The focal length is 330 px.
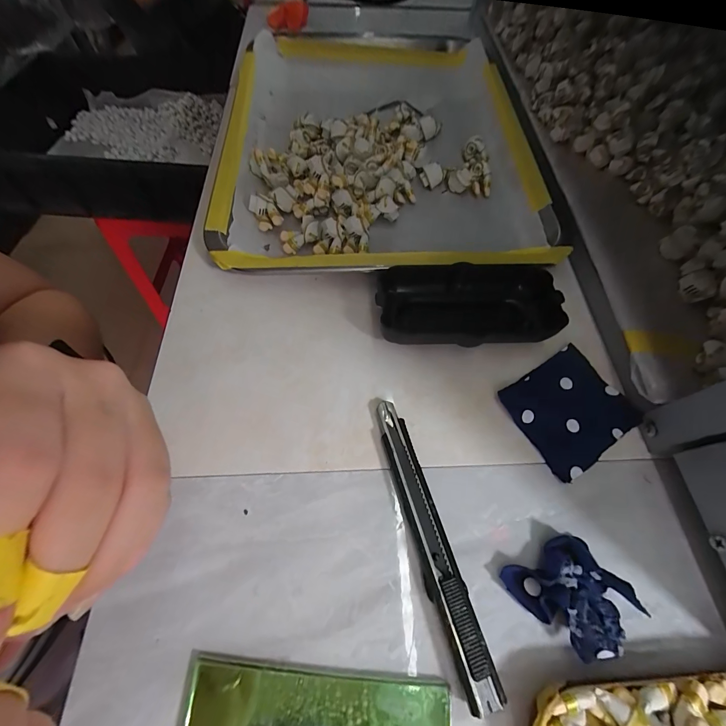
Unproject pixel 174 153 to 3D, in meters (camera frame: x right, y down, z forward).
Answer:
(-0.398, -0.443, 0.698)

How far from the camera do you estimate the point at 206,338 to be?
8.48 inches

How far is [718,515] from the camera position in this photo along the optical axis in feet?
0.504

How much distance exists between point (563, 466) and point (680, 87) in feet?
1.085

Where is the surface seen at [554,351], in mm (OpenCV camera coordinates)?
(125, -7, 216)

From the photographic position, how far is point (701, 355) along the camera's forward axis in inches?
7.31

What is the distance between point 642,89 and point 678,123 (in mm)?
50

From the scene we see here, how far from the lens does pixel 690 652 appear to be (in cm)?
14.8

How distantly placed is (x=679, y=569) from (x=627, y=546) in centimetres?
2.5

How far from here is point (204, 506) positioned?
0.169 m

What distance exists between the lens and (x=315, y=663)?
0.142 metres

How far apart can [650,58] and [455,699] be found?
0.463m

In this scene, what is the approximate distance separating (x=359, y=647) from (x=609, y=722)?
102 mm

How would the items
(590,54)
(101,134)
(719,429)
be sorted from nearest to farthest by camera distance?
(719,429) → (590,54) → (101,134)

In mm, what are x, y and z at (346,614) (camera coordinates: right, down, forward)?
(-7, 115, 151)

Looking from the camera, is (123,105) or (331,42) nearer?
(331,42)

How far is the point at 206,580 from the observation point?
0.155 metres

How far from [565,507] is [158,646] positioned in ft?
0.665

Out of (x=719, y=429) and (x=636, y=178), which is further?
(x=636, y=178)

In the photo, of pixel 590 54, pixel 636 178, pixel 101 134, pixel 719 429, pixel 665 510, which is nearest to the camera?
pixel 719 429

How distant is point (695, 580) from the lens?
0.161 m

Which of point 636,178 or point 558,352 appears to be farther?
point 636,178

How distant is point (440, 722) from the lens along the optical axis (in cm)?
13.3
